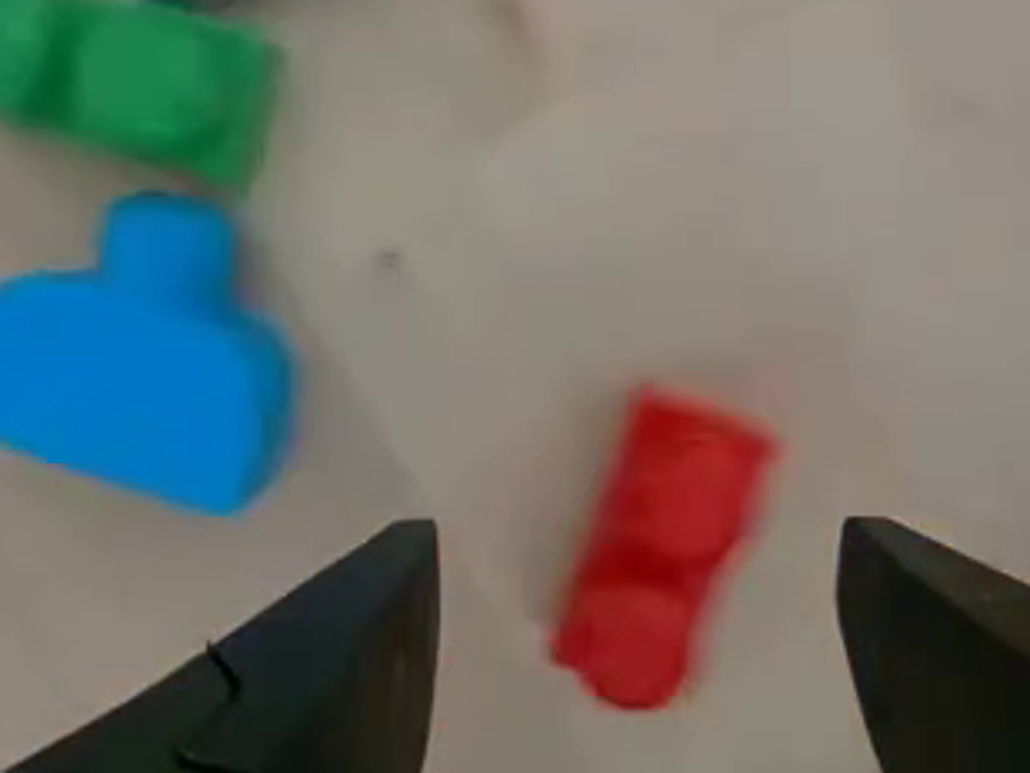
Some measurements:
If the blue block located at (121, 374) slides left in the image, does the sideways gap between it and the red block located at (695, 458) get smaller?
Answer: no
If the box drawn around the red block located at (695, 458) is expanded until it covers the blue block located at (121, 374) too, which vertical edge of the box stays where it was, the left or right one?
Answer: right
